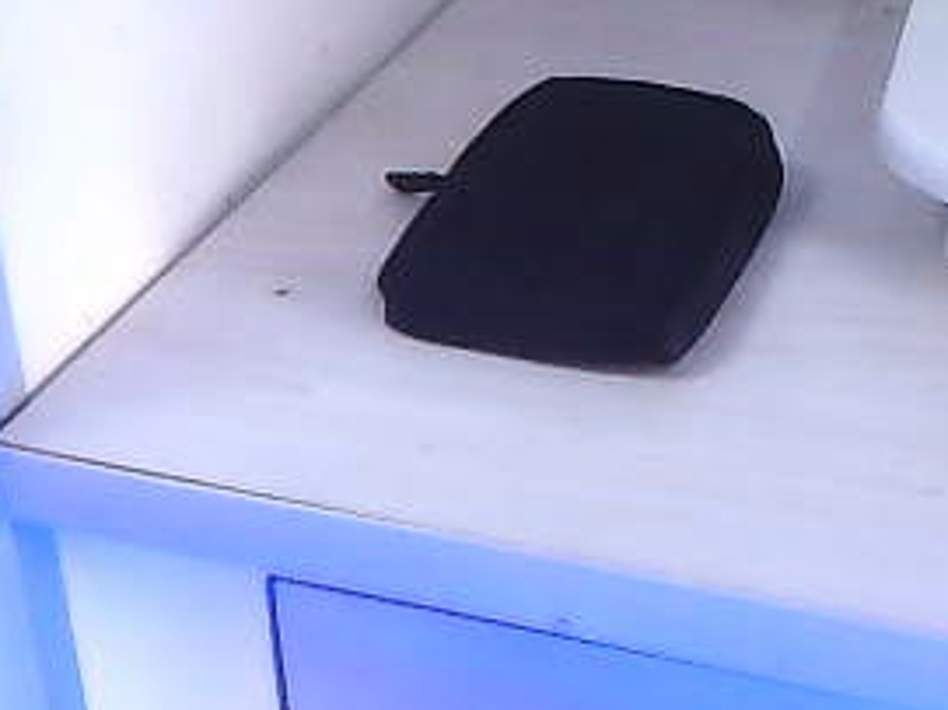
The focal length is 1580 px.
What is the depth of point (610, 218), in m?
0.501
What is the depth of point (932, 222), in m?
0.545
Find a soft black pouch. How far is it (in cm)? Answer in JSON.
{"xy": [589, 232], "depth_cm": 49.6}
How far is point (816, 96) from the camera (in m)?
0.641
